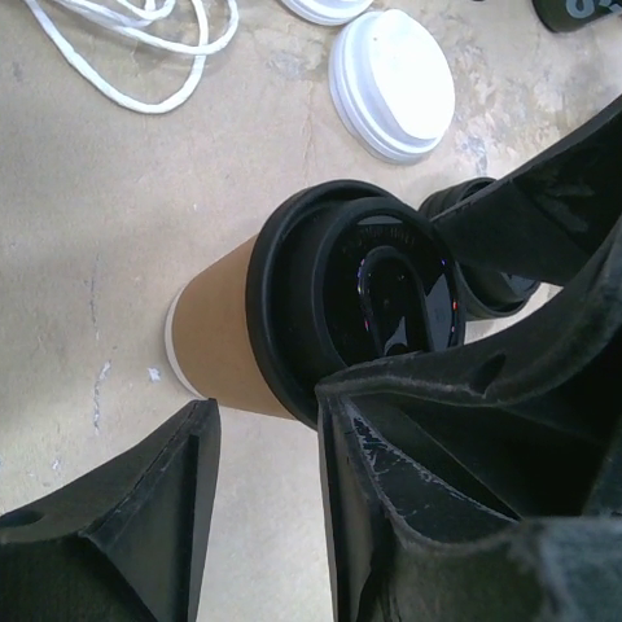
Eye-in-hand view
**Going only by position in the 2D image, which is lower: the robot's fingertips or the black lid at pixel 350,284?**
the robot's fingertips

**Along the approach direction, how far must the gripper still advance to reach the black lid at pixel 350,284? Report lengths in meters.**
approximately 0.042 m

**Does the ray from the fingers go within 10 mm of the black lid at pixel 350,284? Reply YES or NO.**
NO

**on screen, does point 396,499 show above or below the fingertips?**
below

